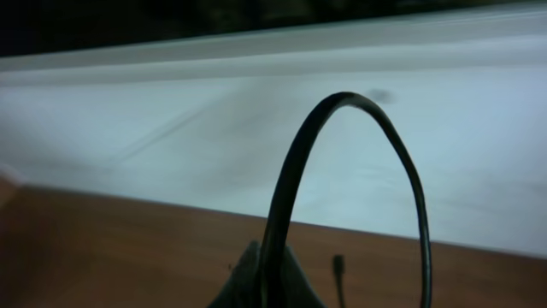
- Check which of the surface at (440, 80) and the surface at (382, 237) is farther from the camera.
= surface at (382, 237)
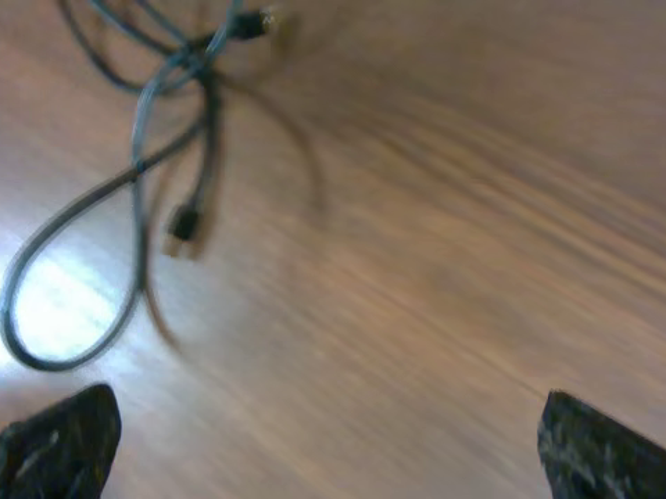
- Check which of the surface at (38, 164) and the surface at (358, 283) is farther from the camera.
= surface at (38, 164)
